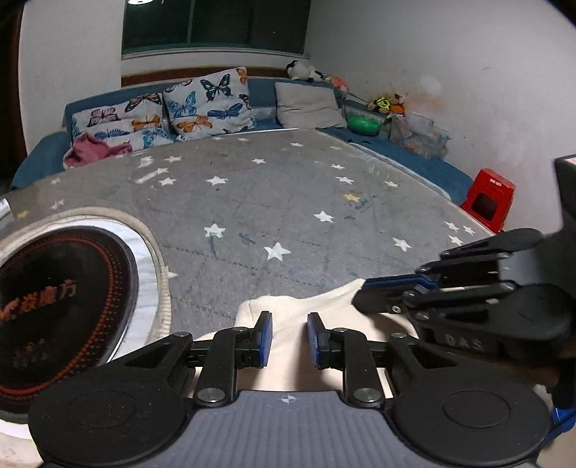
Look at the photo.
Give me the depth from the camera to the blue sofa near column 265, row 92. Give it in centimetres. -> The estimated depth of the blue sofa near column 265, row 92 from the camera is 175.7 centimetres.
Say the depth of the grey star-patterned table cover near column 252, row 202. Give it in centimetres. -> In this image, the depth of the grey star-patterned table cover near column 252, row 202 is roughly 31.3 centimetres.
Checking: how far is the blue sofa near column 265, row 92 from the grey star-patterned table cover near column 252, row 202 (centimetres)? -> From the blue sofa near column 265, row 92 to the grey star-patterned table cover near column 252, row 202 it is 185.9 centimetres.
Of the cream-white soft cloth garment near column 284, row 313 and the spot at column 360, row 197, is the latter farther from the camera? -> Yep.
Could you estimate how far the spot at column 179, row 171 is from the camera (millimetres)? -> Seen from the camera, the spot at column 179, row 171 lies at a depth of 361 millimetres.
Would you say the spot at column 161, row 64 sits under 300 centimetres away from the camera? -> Yep.
